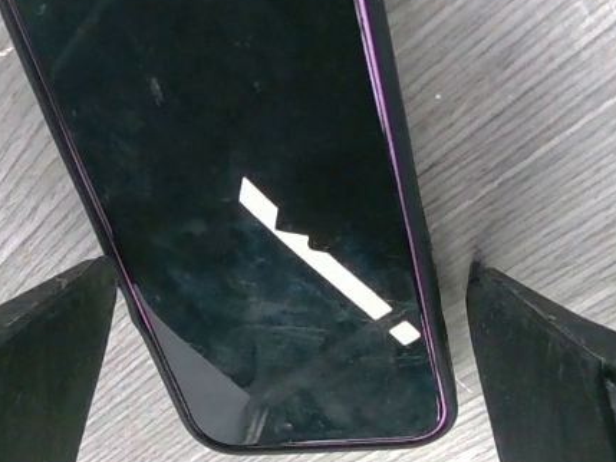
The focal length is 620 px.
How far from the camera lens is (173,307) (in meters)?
0.156

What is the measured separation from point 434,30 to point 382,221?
4.1 centimetres

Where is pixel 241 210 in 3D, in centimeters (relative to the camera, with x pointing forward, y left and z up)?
(13.9, 1.5, 0.5)

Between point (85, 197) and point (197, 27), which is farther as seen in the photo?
point (85, 197)

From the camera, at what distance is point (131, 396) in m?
0.192

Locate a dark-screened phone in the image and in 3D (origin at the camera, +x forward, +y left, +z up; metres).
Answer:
(218, 124), at (0.129, 0.019, 0.022)

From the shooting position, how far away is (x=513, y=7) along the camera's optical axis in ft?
0.401

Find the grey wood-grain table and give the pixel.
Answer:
[606,22]

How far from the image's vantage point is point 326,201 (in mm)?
135

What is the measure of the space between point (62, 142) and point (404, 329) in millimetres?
90

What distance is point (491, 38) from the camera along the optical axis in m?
0.126

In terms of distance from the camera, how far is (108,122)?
0.436 ft

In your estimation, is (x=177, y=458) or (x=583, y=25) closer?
(x=583, y=25)

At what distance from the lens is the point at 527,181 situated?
140mm

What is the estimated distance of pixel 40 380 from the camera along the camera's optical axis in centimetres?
11.1

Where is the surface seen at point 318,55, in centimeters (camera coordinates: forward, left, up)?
(11.9, -0.2, 3.4)

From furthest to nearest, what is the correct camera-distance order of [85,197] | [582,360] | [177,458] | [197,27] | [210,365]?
[177,458], [210,365], [85,197], [197,27], [582,360]

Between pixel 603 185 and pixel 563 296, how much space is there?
0.030 m

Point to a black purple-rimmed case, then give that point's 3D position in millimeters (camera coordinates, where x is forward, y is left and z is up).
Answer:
(417, 223), at (135, -24, 2)

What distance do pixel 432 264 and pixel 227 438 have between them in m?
0.080
